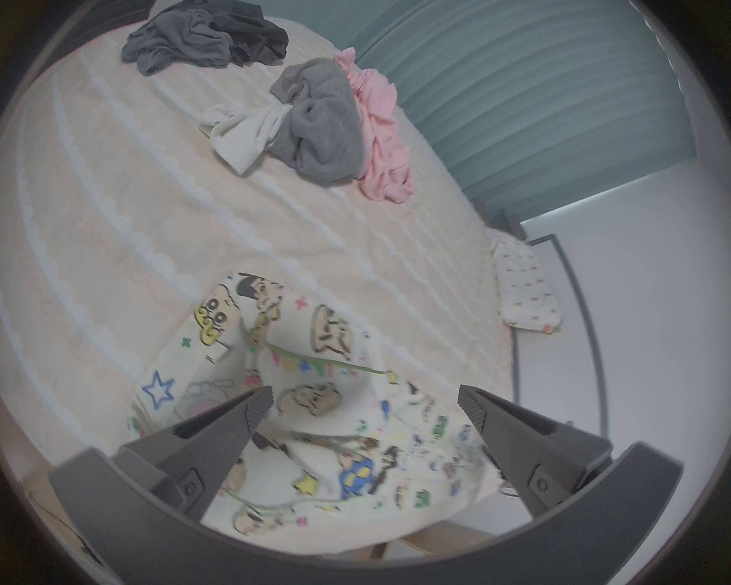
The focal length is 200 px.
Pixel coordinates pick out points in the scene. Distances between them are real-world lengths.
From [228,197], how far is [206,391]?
18.5 centimetres

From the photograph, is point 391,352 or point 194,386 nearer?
point 194,386

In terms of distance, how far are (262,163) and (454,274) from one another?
494 mm

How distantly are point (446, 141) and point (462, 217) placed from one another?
754 millimetres

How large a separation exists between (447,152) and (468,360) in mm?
1391

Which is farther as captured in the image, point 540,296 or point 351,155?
point 540,296

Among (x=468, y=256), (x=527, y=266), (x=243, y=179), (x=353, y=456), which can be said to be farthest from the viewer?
(x=527, y=266)

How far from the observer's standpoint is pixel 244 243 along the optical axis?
6.79 inches

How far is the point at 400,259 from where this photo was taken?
345 millimetres

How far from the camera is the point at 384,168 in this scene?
0.30m

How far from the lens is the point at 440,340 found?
370 mm

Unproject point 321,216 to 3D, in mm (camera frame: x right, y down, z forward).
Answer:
(-56, -102, 249)

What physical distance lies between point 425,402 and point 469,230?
31.45 inches

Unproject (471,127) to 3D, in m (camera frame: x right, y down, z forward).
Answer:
(0.702, -1.079, 0.947)

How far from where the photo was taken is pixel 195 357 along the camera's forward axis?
12.2cm

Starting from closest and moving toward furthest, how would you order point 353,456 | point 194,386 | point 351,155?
point 194,386
point 353,456
point 351,155

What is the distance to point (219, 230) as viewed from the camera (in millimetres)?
158

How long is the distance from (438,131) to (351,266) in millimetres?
1404

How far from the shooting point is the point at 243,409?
65mm

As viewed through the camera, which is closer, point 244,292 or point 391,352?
point 244,292

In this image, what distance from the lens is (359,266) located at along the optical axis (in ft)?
0.89

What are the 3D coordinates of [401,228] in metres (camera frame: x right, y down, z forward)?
(0.074, -0.128, 0.379)

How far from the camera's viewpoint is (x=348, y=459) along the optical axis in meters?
0.14
